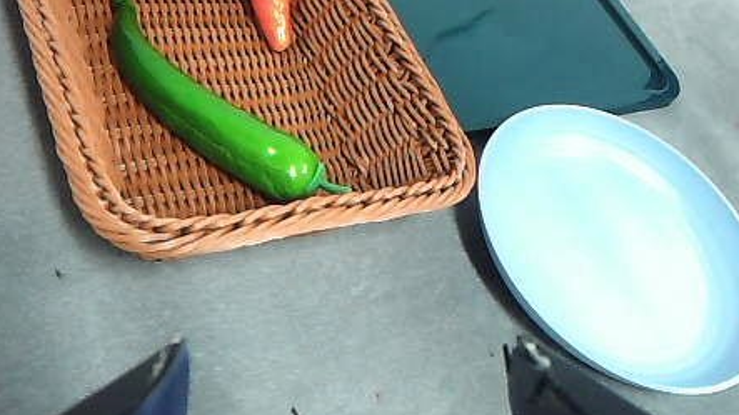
What are the coordinates, in cm, of the pepper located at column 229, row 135 in a camera-centered frame with axes x forward, y right, z down?
Answer:
(36.1, -5.8, -3.6)
